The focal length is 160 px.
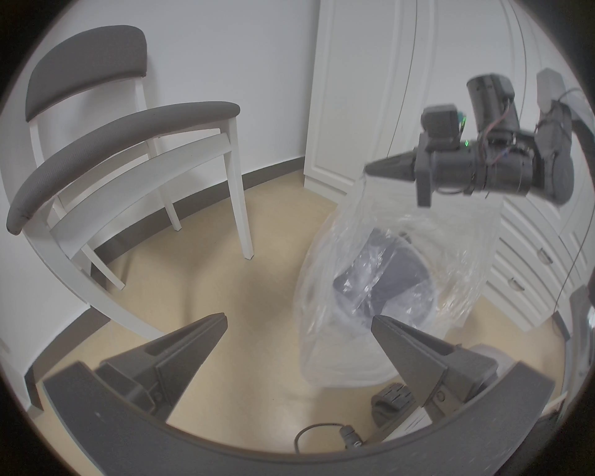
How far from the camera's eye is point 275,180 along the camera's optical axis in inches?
37.84

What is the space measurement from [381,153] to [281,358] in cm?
75.1

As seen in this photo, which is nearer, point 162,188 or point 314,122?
point 162,188

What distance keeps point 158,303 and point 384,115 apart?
98.3cm

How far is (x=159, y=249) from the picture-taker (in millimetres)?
506

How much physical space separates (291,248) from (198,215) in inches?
18.40

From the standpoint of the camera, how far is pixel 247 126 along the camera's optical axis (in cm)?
65.8

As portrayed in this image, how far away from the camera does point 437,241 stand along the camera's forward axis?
0.538 metres

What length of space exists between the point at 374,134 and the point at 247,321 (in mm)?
765

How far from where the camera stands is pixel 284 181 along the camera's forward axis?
961mm

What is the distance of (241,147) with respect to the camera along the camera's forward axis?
702mm

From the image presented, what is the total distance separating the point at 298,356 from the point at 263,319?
0.428 ft

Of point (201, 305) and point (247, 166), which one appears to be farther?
point (247, 166)

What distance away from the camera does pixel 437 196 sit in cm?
47.6

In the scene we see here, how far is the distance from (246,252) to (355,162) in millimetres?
572

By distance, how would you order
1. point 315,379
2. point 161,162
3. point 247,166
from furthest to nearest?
point 247,166
point 315,379
point 161,162

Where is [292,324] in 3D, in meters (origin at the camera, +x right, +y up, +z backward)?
(-0.016, -0.226, -0.391)

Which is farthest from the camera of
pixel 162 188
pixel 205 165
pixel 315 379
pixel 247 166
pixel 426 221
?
pixel 247 166

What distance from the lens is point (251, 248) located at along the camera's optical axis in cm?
50.9

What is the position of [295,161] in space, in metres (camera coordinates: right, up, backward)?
(-0.017, 0.527, -1.041)

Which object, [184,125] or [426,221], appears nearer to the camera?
[184,125]

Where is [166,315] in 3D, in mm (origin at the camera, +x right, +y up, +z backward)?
(-376, -220, -350)

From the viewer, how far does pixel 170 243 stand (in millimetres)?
535
